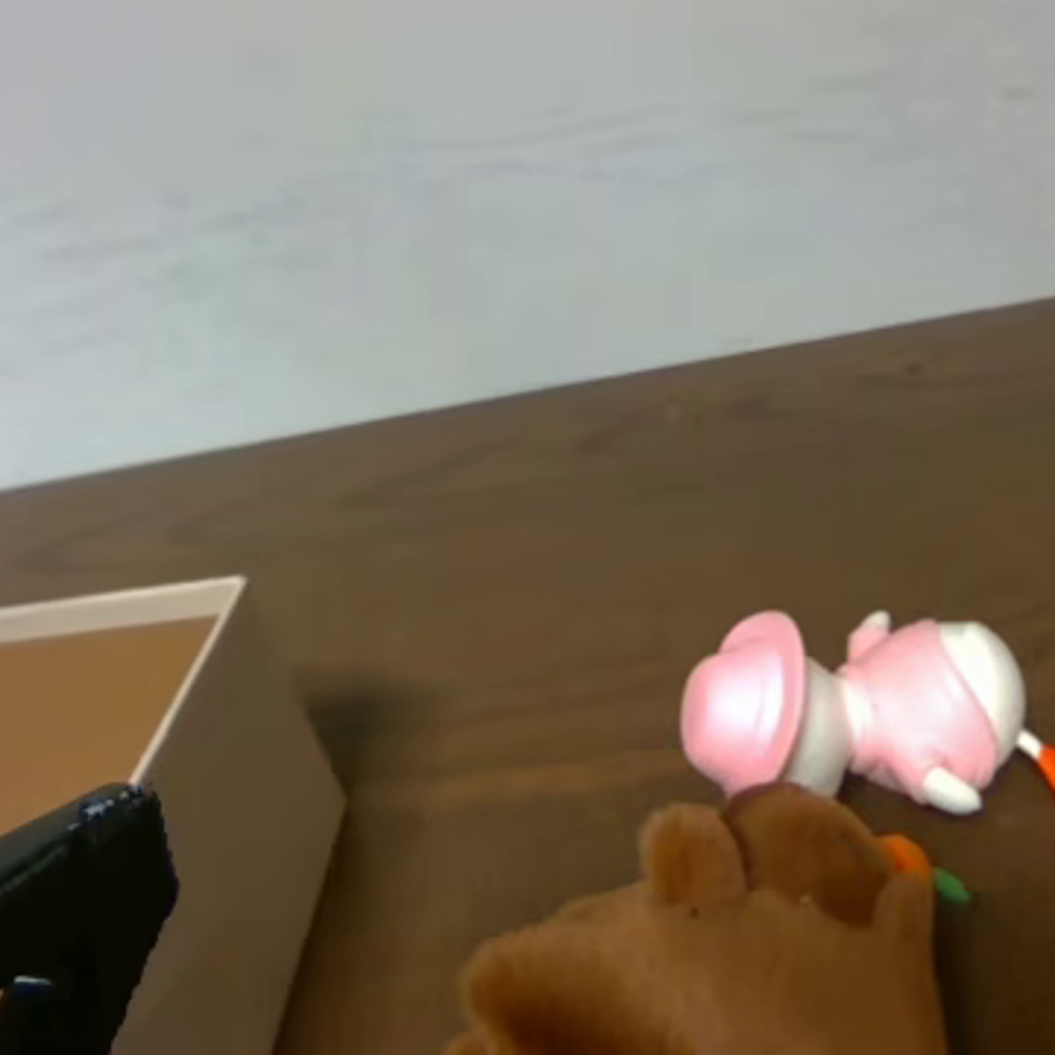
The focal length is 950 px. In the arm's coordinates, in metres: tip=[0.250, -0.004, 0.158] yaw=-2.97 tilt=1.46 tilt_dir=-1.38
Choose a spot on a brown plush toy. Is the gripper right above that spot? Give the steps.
Brown plush toy: at (716, 953)
Where the gripper would land: below the picture
Offset right in the picture ~ 0.002 m
Offset up in the picture ~ 0.051 m
Picture right, in the arm's axes = (cos(yaw), sin(yaw)) = (cos(-2.97), sin(-2.97)) = (-0.985, -0.171)
Picture up, in the arm's axes = (-sin(yaw), cos(yaw)) = (0.171, -0.985)
Move = offset right * picture right + offset up * picture up = 0.002 * (-0.985, -0.171) + 0.051 * (0.171, -0.985) = (0.007, -0.051) m
New position = tip + move = (0.250, -0.004) + (0.007, -0.051) = (0.257, -0.055) m
Distance to move = sqrt(0.007**2 + (-0.051)**2) = 0.051 m
Lined up (within 0.02 m)? 0.051 >= 0.02, so no
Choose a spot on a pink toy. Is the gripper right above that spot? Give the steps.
Pink toy: at (848, 704)
Where the gripper would land: below the picture
Offset right in the picture ~ 0.048 m
Offset up in the picture ~ 0.164 m
Picture right, in the arm's axes = (cos(yaw), sin(yaw)) = (cos(-2.97), sin(-2.97)) = (-0.985, -0.171)
Picture up, in the arm's axes = (-sin(yaw), cos(yaw)) = (0.171, -0.985)
Move = offset right * picture right + offset up * picture up = 0.048 * (-0.985, -0.171) + 0.164 * (0.171, -0.985) = (-0.019, -0.170) m
New position = tip + move = (0.250, -0.004) + (-0.019, -0.170) = (0.231, -0.174) m
Distance to move = sqrt((-0.019)**2 + (-0.170)**2) = 0.171 m
Lined up (within 0.02 m)? 0.171 >= 0.02, so no
